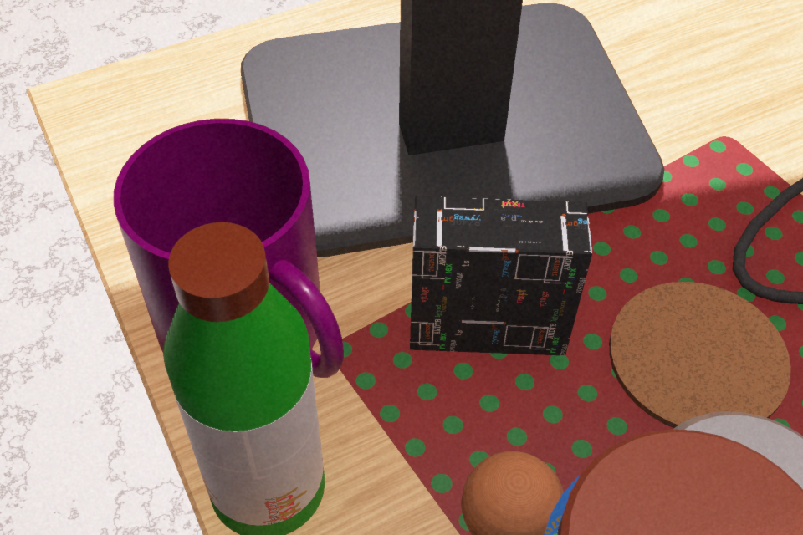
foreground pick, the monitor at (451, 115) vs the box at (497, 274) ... box
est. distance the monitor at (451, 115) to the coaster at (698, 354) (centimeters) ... 17.7
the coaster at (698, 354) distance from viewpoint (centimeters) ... 47.5
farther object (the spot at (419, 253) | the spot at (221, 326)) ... spot at (419, 253)
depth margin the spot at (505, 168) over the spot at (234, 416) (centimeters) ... 20.4
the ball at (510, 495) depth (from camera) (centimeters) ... 38.9
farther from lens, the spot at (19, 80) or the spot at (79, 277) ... spot at (19, 80)
